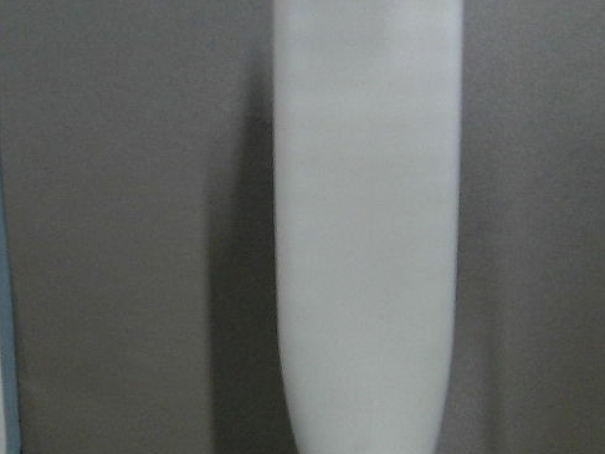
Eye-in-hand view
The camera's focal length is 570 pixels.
Query: Ranking the spot at pixel [321, 163] and the spot at pixel [529, 412] by distance from the camera, which comes out farther?
Result: the spot at pixel [529, 412]
Query: Ranking the spot at pixel [31, 358] and the spot at pixel [399, 236] by distance from the camera, which comes out farther?
Result: the spot at pixel [31, 358]
Query: From the spot at pixel [31, 358], how far is the spot at pixel [493, 378]?
Result: 179mm
Query: Estimate depth: the spot at pixel [231, 309].
Result: 221mm
Query: Looking at this photo, what's the depth of the spot at pixel [1, 111]?
Result: 224mm
Query: What's the spatial distance between the spot at pixel [321, 163] and the spot at pixel [1, 111]?
Result: 164mm
Query: Camera-to-spot at pixel [493, 378] range?
Result: 218mm
